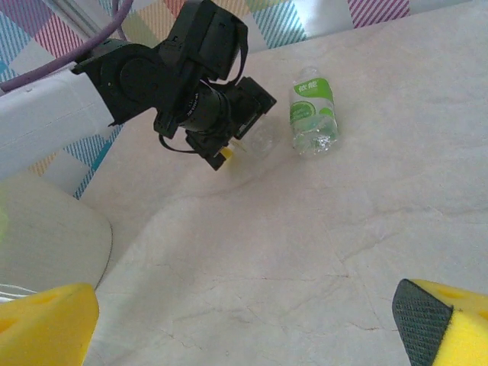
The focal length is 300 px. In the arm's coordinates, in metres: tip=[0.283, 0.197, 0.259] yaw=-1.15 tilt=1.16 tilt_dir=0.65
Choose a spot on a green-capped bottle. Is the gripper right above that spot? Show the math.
Green-capped bottle: pixel (313, 117)
Going straight down, the gripper lands: below the image
Gap right in the image: about 0.006 m
Gap up in the image: about 0.271 m
Image right, in the arm's axes = (cos(yaw), sin(yaw)) = (cos(-1.15), sin(-1.15)) = (0.408, -0.913)
Image up, in the arm's axes = (-sin(yaw), cos(yaw)) = (0.913, 0.408)
Move = gap right * image right + gap up * image up = 0.006 * (0.408, -0.913) + 0.271 * (0.913, 0.408) = (0.250, 0.105) m
Target = tip + move = (0.283, 0.197) + (0.250, 0.105) = (0.533, 0.302) m
Distance to move = sqrt(0.250^2 + 0.105^2) = 0.271 m
Lined up (within 0.02 m)? 0.271 >= 0.02, so no
